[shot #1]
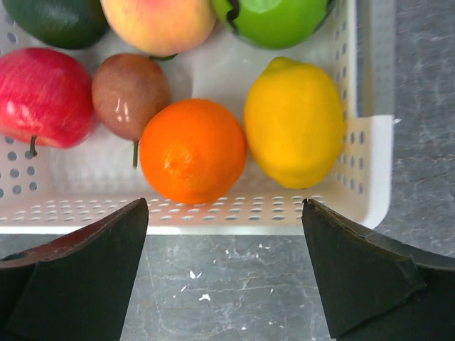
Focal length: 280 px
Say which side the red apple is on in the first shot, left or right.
left
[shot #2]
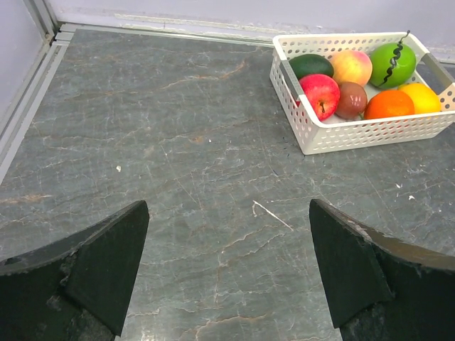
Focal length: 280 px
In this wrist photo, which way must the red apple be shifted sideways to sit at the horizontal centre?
left
